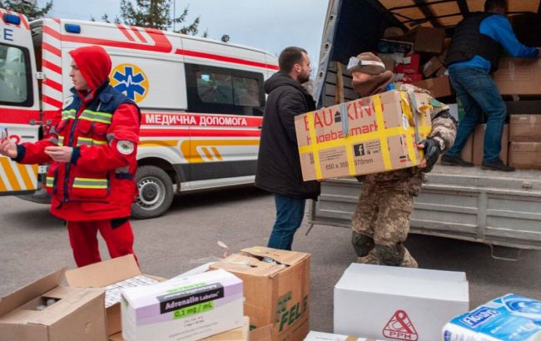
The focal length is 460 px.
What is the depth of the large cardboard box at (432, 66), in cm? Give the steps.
Endpoints: (423, 77), (441, 60)
True size ~ 30.0 cm
Size in the image = sqrt((441 - 423)**2 + (77 - 60)**2) = 25 px
Distance from the camera = focal length * true size / size in the image = 460 * 30.0 / 25 = 552.0 cm
